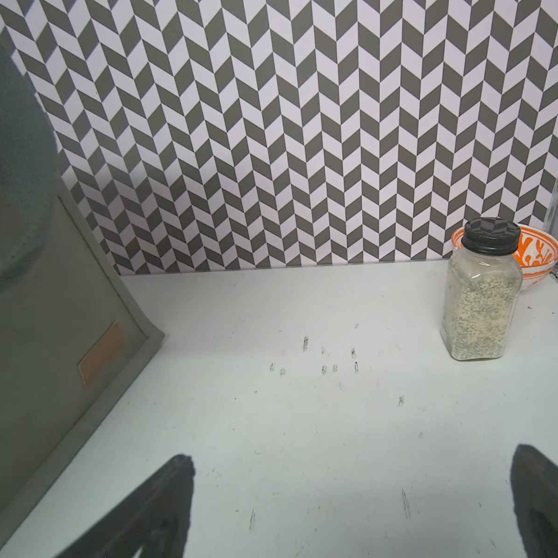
Do you need to move left to be aligned with the orange patterned bowl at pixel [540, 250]? Write 1 for yes and 0 for no. 0
What's the spacing between the jaw tips and the spice jar? Around 21.3 cm, I'd say.
how far forward along the tool axis is the orange patterned bowl relative to the finger tips About 29.3 cm along the axis.
